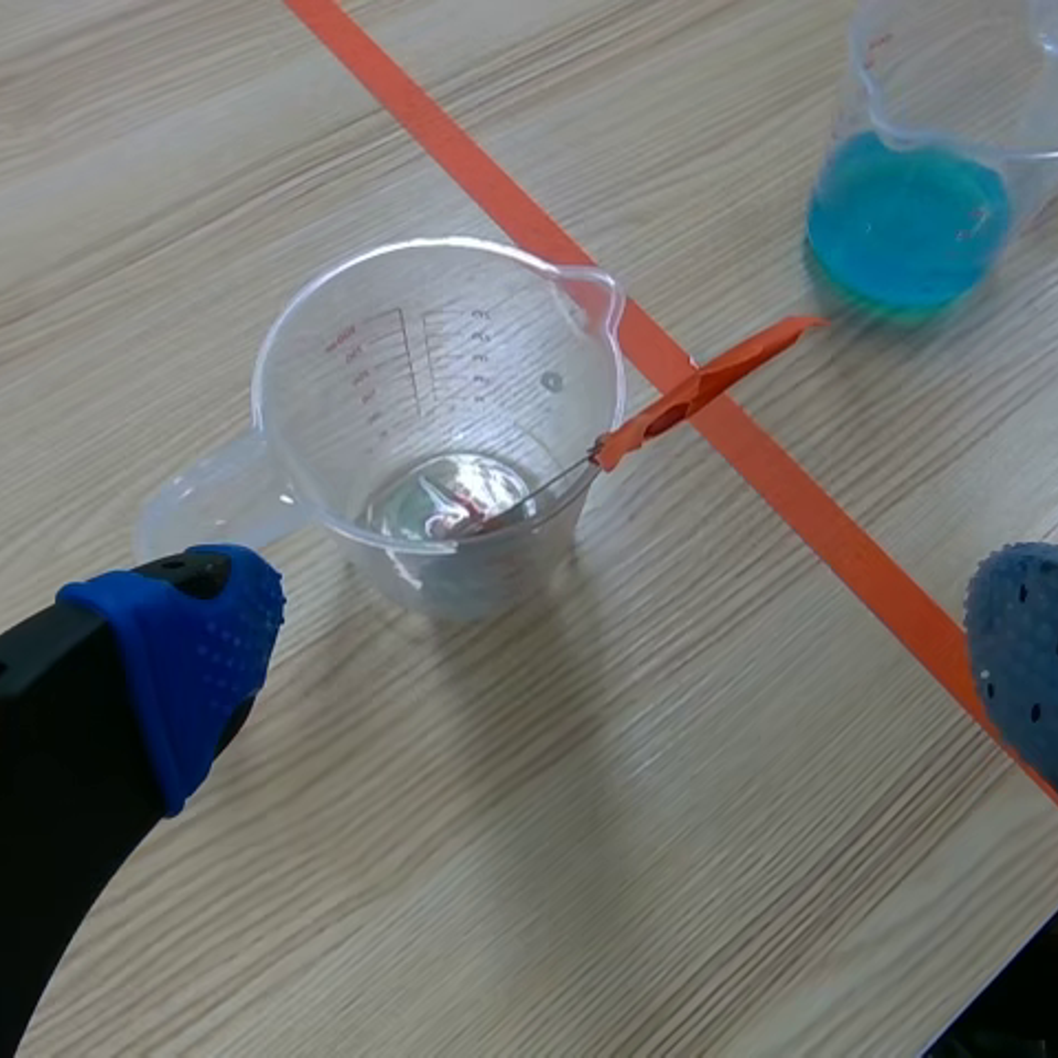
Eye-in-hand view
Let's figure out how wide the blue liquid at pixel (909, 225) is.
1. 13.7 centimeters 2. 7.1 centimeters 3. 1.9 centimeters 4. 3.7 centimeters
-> 2
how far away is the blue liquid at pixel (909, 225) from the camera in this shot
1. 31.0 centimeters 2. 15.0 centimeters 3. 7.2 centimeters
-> 1
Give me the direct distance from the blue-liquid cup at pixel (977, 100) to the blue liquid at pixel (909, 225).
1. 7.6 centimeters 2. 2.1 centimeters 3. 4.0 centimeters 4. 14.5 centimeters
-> 1
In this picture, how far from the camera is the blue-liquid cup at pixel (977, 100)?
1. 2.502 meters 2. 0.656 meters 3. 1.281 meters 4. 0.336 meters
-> 4
